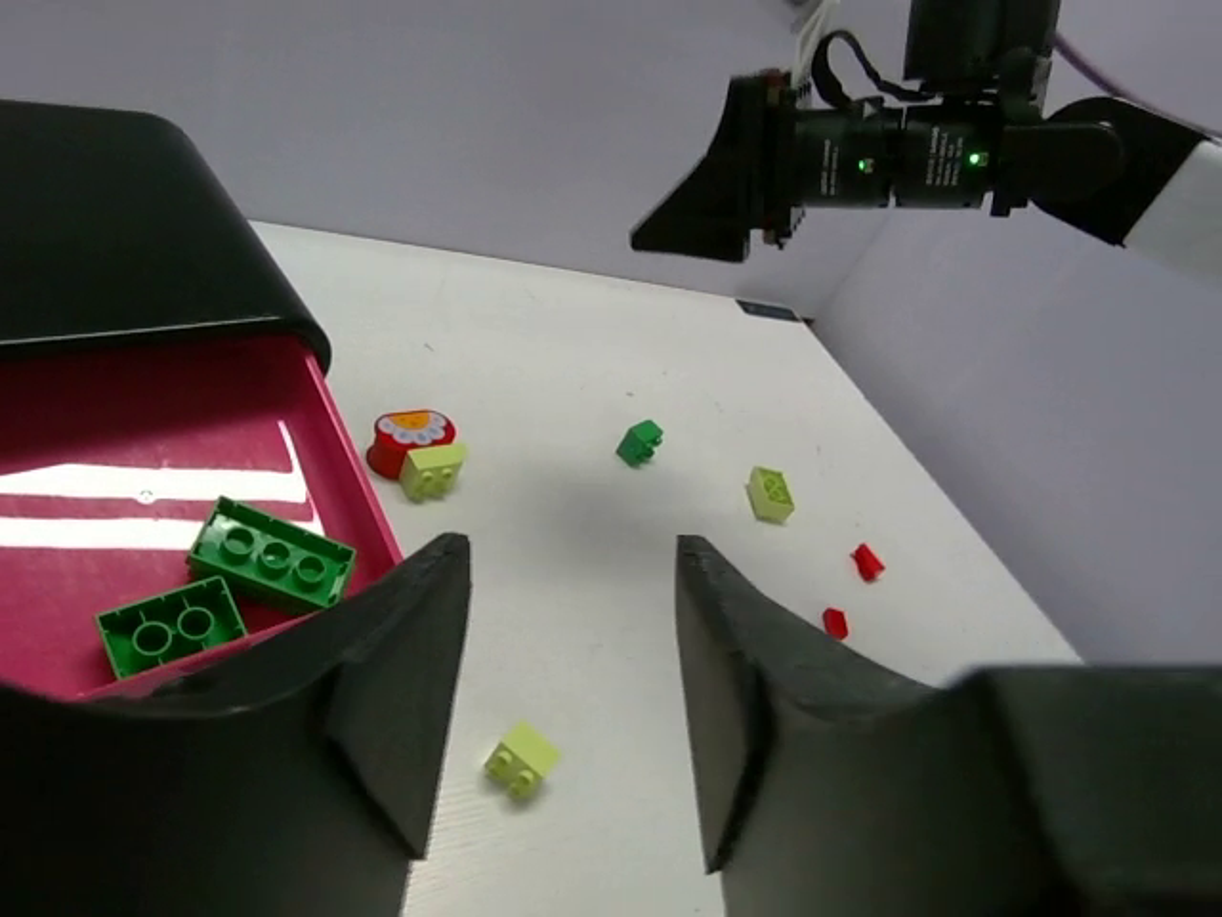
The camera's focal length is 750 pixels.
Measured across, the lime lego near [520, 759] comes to 3.3 cm.
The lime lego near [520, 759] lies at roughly 41.6 cm from the camera.
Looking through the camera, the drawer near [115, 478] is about 32.7 cm away.
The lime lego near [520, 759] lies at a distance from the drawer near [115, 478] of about 24.8 cm.
